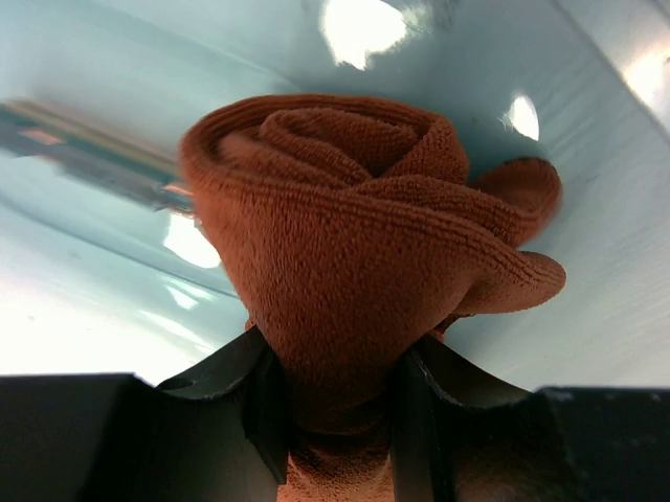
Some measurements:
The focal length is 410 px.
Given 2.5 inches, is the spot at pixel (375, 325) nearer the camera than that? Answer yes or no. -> no
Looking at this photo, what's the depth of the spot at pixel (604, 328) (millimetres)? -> Estimated at 152 millimetres.
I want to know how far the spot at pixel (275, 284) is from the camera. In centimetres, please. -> Close to 9.4 centimetres.
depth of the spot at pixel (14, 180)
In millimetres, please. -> About 176 millimetres from the camera.
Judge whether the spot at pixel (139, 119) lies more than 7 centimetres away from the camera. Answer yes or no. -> yes
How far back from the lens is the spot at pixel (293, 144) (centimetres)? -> Approximately 10.2 centimetres.
